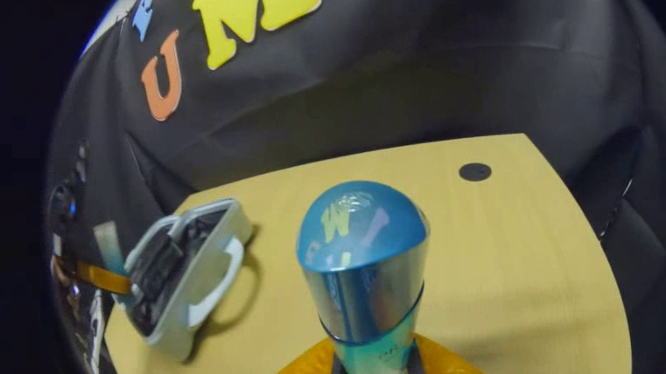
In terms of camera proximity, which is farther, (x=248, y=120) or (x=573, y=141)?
(x=248, y=120)

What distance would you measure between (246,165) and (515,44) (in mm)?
795

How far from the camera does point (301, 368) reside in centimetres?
9.7

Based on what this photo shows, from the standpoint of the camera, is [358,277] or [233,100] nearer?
[358,277]

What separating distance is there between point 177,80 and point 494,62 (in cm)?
81.4

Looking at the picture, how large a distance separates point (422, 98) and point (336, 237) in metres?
0.63

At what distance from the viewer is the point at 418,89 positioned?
59.8cm

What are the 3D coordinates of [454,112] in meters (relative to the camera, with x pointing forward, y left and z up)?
(0.603, -0.270, 0.206)

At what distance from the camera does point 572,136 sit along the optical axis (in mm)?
524

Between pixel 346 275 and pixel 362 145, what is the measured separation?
0.68m

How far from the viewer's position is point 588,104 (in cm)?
46.2

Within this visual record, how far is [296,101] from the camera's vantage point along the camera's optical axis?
27.31 inches

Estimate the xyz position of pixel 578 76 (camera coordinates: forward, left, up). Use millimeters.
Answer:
(437, -536, 331)

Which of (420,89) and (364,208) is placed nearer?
(364,208)

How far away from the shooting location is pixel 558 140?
1.791ft

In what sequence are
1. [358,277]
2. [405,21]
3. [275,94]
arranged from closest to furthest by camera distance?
[358,277]
[405,21]
[275,94]

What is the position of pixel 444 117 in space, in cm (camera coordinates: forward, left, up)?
(61.8, -24.9, 19.2)

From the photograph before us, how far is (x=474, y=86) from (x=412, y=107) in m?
0.15

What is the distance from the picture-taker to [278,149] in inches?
31.12

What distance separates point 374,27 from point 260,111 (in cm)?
36.9

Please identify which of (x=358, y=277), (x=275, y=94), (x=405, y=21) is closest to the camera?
(x=358, y=277)

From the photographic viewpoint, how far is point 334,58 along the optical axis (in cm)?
60.3

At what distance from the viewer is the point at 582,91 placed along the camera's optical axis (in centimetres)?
45.2
